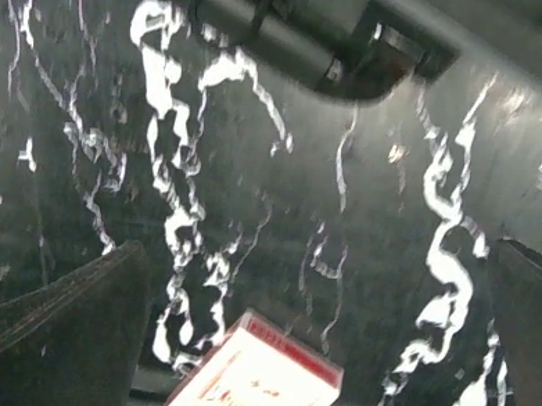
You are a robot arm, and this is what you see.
Input: Estimate depth: the surface at 347,193.
Output: approximately 29 cm
Input: The surface at 538,198 is how far from the camera?
Output: approximately 27 cm
Input: The surface at 190,97: more than 70 cm from the lens or not? True or false?
Output: false
